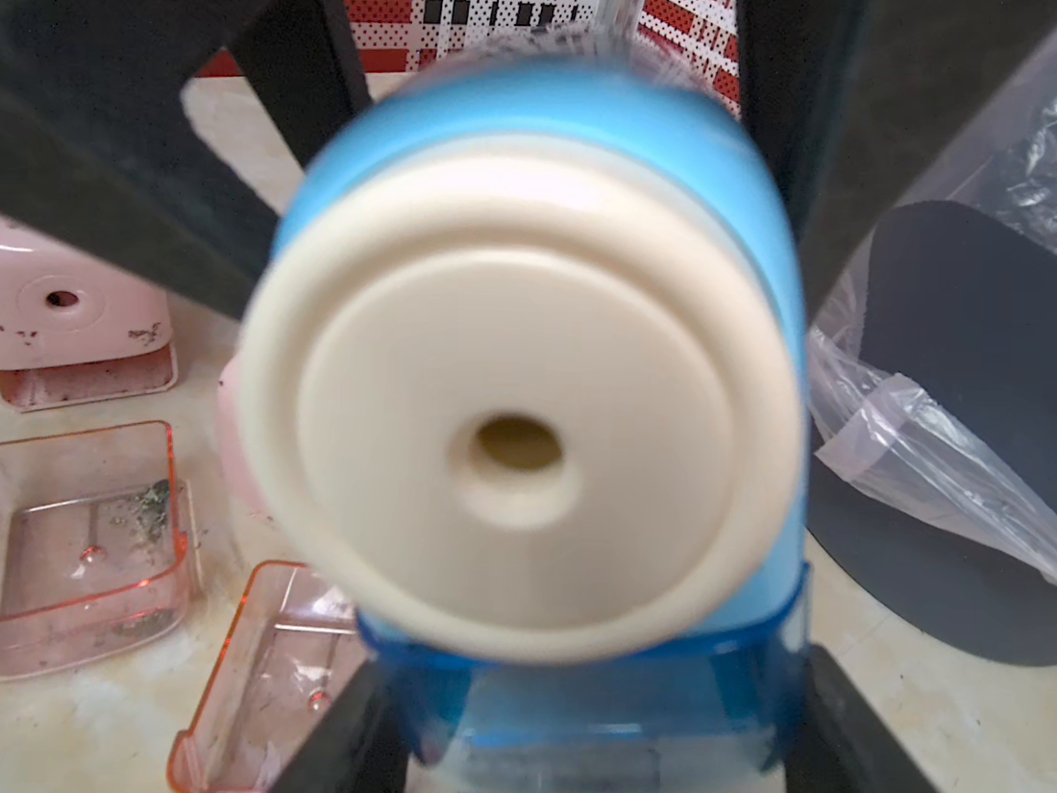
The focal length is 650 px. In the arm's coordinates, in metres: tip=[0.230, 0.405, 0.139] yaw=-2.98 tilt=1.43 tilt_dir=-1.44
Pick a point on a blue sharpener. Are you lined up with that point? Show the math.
Blue sharpener: pixel (527, 418)
Where the gripper would land if lowered straight down: (592, 704)
Error right in the picture ≈ -0.020 m
Error up in the picture ≈ -0.006 m, ignoring height (the point only appears above the landing spot because of the viewpoint)
Picture right, in the arm's axes = (cos(yaw), sin(yaw)) = (cos(-2.98), sin(-2.98)) = (-0.987, -0.161)
Picture up, in the arm's axes = (-sin(yaw), cos(yaw)) = (0.161, -0.987)
Move = error right * picture right + error up * picture up = -0.020 * (-0.987, -0.161) + (-0.006) * (0.161, -0.987) = (0.019, 0.009) m
Target = tip + move = (0.230, 0.405) + (0.019, 0.009) = (0.249, 0.414) m
Distance to move = sqrt(0.019^2 + 0.009^2) = 0.021 m
Lined up (within 0.02 m)? 0.021 >= 0.02, so no
